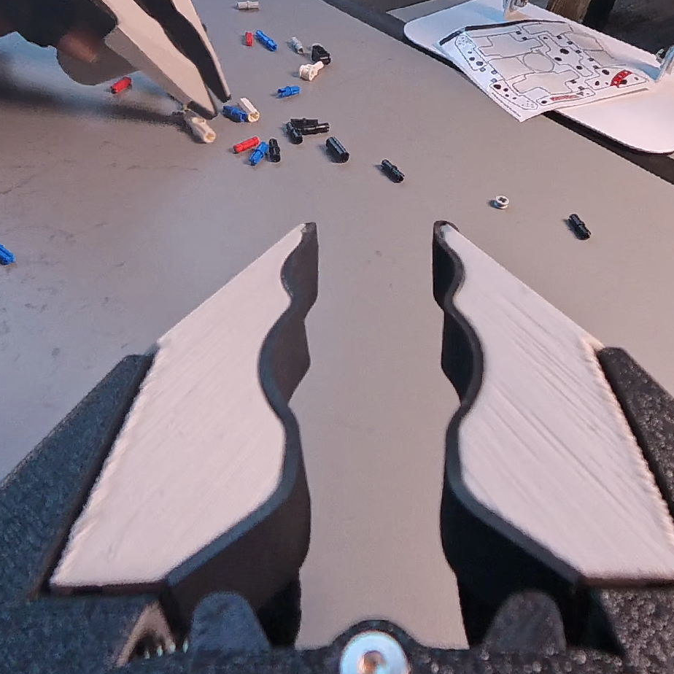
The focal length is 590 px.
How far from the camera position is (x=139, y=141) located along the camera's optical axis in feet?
1.031

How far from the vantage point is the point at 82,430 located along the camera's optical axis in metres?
0.085

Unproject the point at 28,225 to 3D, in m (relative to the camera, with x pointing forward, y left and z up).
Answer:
(0.266, 0.134, 0.052)

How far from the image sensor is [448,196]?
31.0 centimetres

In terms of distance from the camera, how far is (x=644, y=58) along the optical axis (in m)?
0.446

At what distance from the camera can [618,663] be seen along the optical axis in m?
0.053

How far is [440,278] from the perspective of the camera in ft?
0.417

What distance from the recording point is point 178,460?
0.259ft

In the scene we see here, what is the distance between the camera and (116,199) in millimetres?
283

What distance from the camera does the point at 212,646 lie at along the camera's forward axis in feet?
0.197
